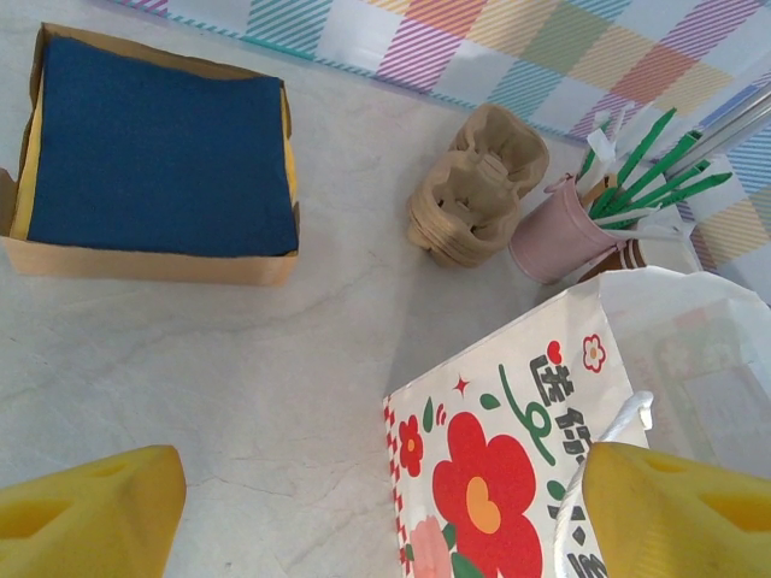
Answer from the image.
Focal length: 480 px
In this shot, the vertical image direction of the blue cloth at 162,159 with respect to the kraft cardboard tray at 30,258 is up.
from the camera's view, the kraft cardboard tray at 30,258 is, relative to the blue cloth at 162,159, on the left.
